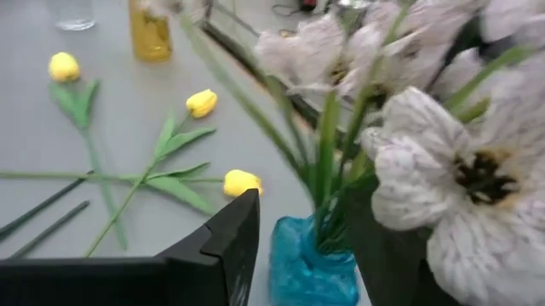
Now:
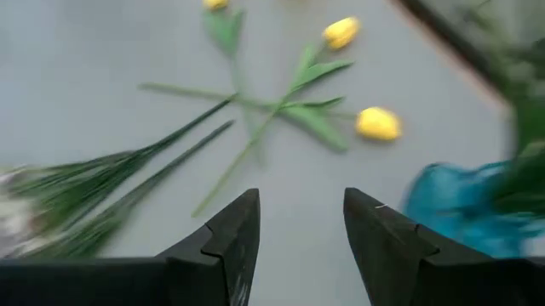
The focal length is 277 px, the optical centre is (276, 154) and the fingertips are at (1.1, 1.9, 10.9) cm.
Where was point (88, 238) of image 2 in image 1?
out of view
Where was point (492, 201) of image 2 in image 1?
[317, 246]
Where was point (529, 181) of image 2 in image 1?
[331, 226]
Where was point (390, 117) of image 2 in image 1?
[253, 176]
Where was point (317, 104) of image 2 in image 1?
[183, 172]
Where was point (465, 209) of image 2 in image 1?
[304, 255]
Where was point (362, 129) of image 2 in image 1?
[228, 192]
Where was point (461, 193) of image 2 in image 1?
[303, 243]
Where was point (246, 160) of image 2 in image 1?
[107, 238]
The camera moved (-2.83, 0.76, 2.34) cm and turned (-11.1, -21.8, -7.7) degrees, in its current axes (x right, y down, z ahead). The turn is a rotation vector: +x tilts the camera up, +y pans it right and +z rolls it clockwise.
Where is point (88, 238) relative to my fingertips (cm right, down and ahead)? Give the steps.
In image 1: out of view, so can't triangulate
Estimated depth ≈ 26.7 cm
Right of the camera ≈ -18.3 cm
Down from the camera ≈ 8.2 cm
From the fingertips = (right, down, depth) − fingertips = (-18.3, 8.2, 26.7) − (1.1, 1.9, 10.9) = (-19.4, 6.3, 15.8) cm
Between the fingers? no
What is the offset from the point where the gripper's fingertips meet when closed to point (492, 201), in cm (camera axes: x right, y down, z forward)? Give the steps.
In image 1: (317, 246)
Lens distortion: small
Corrected for the turn = (317, 246) rotated by (11.1, 21.8, 7.7) degrees = (421, 209)
Disparity in x = 421 − 492 = -71 px
Pixels from centre = 421 − 276 = 145 px
Depth = (focal length × move right − pixels from centre × move ahead) / disparity = (277 × (-2.83) − 145 × 2.34) / (-71) = (-783.91 − 339.3) / (-71) = -1123.21 / (-71) = 15.8 cm
Right of the camera ≈ 12.5 cm
Down from the camera ≈ 2.7 cm
From the fingertips = (right, down, depth) − fingertips = (12.5, 2.7, 15.8) − (1.1, 1.9, 10.9) = (11.4, 0.8, 4.9) cm
Between the fingers? no
